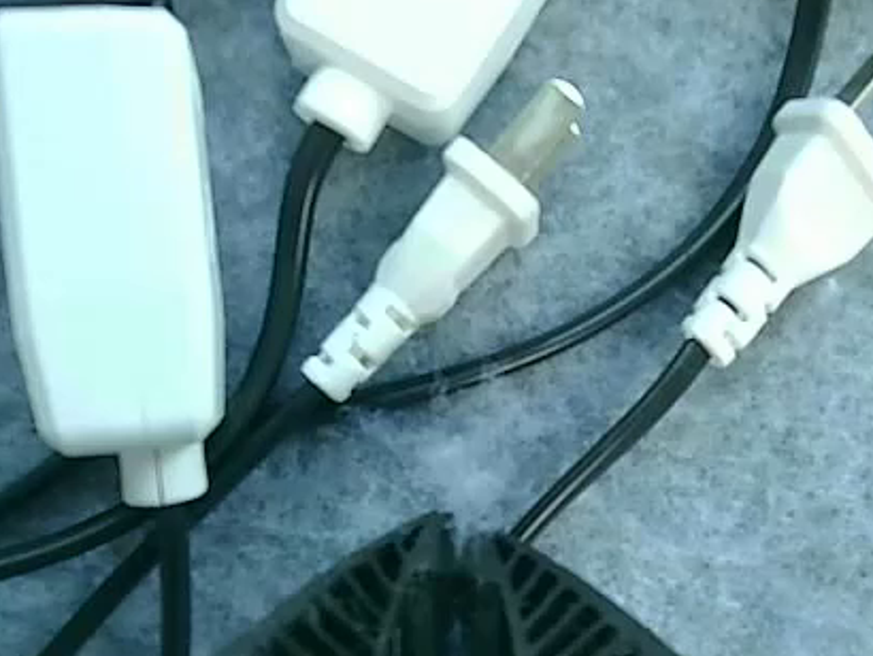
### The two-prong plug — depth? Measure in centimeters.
about 13.5 cm

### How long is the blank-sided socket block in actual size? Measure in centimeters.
about 5.7 cm

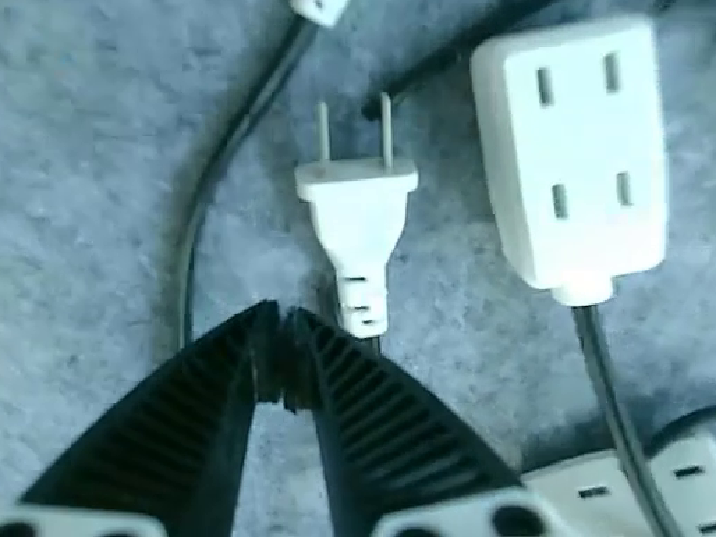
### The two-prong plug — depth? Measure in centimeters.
about 12.6 cm

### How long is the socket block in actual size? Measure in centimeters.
about 5.5 cm

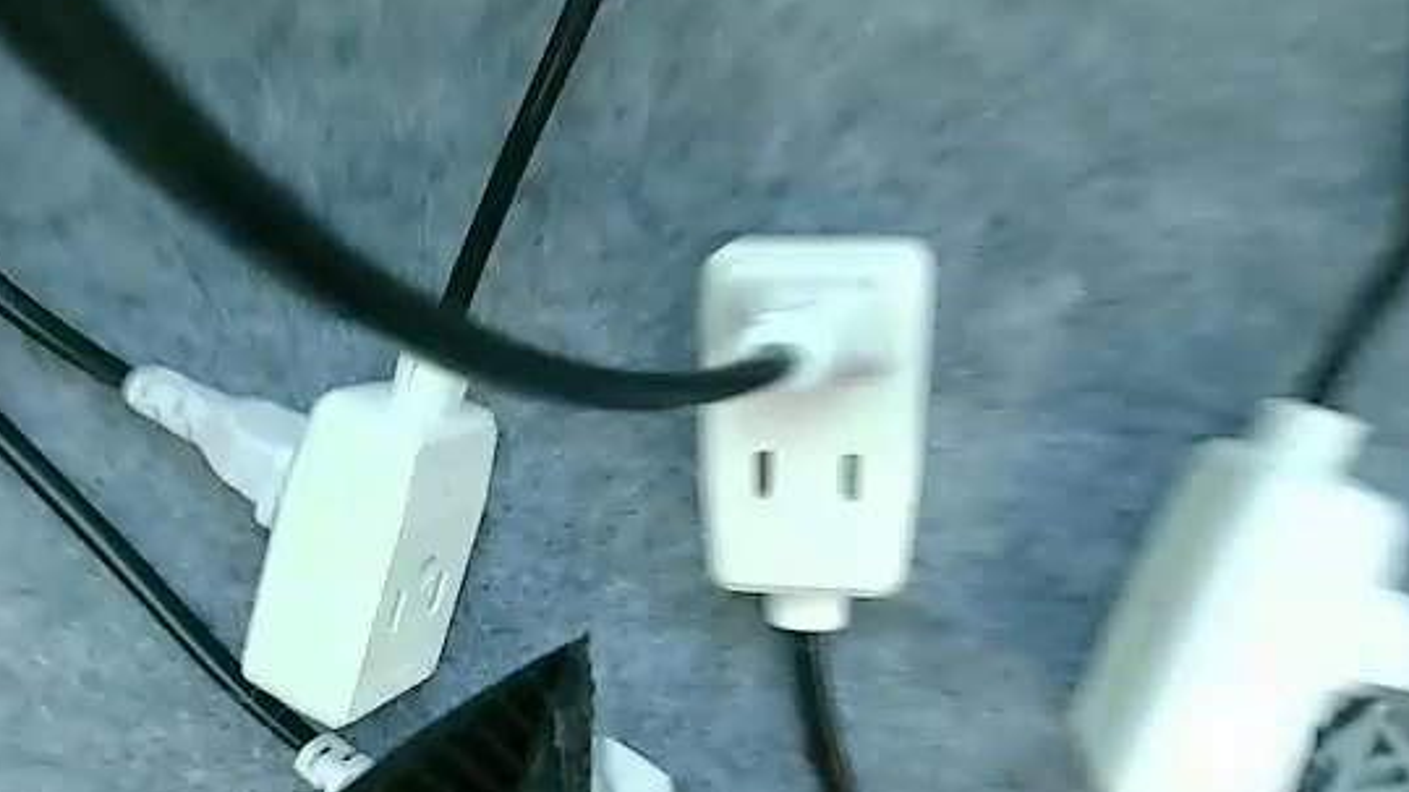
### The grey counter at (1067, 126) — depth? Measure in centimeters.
about 15.9 cm

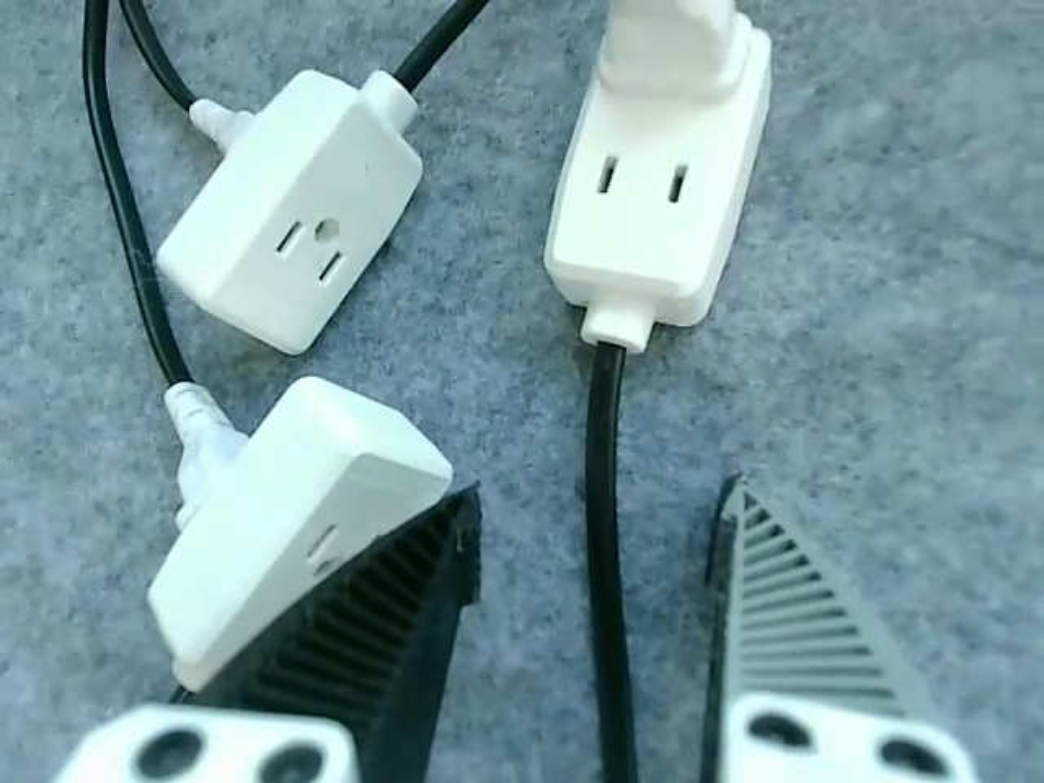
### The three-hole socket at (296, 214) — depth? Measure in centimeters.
about 15.3 cm

